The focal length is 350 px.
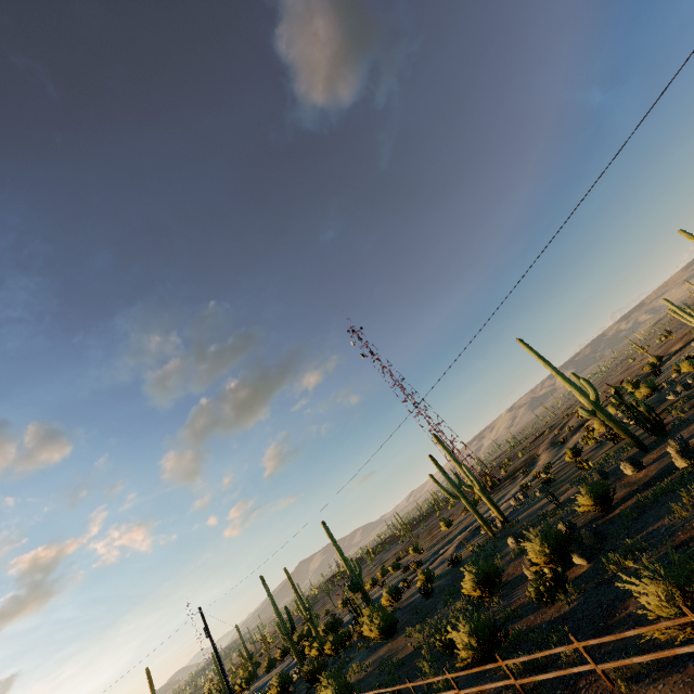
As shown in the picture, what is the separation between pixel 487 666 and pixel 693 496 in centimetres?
992

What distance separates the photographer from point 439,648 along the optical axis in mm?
14883

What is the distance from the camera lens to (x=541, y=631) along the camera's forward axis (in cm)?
1148

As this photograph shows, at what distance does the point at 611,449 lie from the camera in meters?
30.0

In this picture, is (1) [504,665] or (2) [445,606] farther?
(2) [445,606]

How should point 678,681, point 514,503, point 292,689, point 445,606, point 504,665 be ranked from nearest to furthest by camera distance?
point 678,681
point 504,665
point 445,606
point 292,689
point 514,503

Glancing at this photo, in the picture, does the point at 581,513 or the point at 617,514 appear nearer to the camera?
the point at 617,514

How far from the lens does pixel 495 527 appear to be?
33.8 meters

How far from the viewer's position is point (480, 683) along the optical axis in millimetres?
11039

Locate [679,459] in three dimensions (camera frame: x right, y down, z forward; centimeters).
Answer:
(1503, 508, 1570)

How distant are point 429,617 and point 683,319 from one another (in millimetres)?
40284

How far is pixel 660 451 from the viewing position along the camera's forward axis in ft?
66.9

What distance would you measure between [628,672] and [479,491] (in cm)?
2686

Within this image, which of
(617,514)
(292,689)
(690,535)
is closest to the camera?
(690,535)

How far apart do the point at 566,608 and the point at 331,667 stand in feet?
80.9

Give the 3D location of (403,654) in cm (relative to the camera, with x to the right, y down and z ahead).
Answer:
(315, 1703, 1922)

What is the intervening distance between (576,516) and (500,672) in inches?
501

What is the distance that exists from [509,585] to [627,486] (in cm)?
853

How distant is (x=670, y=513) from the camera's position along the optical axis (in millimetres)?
12711

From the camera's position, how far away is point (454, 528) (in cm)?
6153

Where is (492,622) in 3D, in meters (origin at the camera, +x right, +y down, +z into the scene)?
(5.18, 9.80, 12.33)

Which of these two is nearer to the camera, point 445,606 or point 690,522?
point 690,522

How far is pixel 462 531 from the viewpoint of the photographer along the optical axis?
49.9 meters
